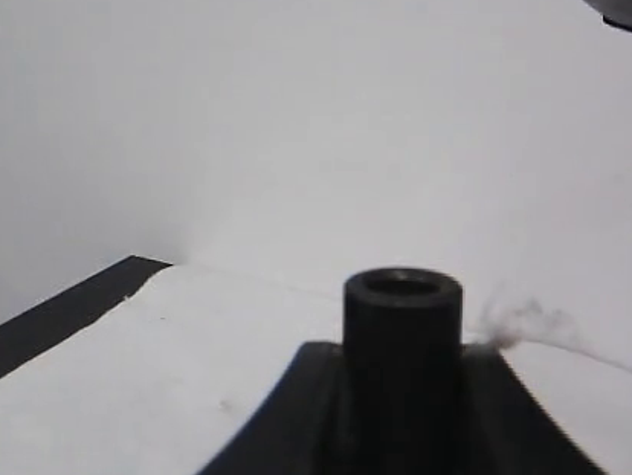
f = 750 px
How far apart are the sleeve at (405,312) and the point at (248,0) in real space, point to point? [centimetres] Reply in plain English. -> The real-world distance between the sleeve at (405,312) and the point at (248,0) is approximately 61.8 cm.
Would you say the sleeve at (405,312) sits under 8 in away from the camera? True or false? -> True.
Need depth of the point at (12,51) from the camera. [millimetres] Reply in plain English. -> The distance from the camera to the point at (12,51) is 807 mm.
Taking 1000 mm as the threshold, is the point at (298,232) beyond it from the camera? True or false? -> False.
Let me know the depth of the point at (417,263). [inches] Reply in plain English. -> The camera is separated from the point at (417,263) by 28.6 in.
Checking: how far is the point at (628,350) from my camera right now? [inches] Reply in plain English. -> From where the picture was taken, the point at (628,350) is about 26.7 in away.
